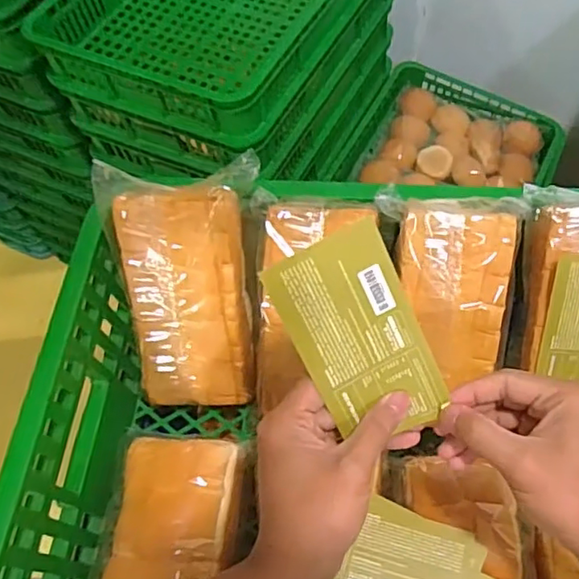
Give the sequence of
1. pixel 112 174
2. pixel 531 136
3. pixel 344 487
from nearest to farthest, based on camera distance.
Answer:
pixel 344 487, pixel 112 174, pixel 531 136

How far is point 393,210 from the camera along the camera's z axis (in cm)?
47.0

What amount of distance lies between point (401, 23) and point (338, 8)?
1.791 ft

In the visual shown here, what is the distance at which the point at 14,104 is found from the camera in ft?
4.109

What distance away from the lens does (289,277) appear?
33.1 cm

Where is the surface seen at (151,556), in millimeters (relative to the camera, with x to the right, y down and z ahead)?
(-99, 199, 444)

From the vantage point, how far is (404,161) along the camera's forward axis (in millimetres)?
1335

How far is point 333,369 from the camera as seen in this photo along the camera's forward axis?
13.68 inches

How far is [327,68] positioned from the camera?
1.114 metres

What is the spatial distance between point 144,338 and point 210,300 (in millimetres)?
67

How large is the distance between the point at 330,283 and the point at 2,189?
1.554 metres

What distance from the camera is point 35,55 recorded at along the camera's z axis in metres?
1.104

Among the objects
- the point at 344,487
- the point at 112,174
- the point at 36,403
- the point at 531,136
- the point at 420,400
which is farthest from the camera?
the point at 531,136

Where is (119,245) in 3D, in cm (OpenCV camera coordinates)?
(-12.9, -3.2, 49.9)

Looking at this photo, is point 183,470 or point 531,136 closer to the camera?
point 183,470

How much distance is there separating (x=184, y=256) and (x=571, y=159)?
54.03 inches

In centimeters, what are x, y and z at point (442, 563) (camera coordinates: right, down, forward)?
(10.9, 19.5, 39.6)

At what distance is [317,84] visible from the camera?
1.099 m

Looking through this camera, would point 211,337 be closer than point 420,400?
No

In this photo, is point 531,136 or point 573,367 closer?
point 573,367

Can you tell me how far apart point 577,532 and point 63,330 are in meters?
0.382

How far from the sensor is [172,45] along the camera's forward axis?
1.135m

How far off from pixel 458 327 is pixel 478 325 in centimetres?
1.7
